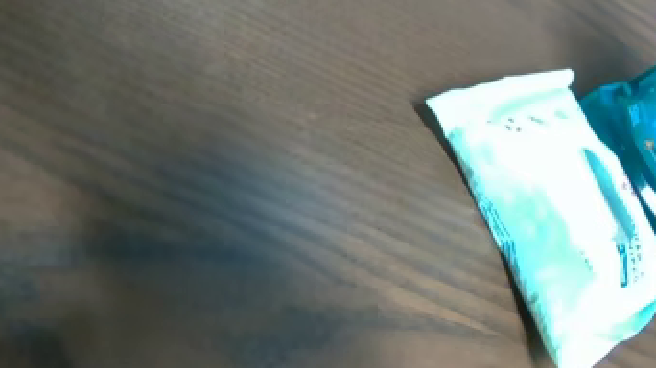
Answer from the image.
To centre the white wipes pack at (551, 190) in the shot, which way should the camera pan, left or right?
=> right
Which side of the white wipes pack at (551, 190) would you tap to send it toward the middle of the picture, right or left?
=> right
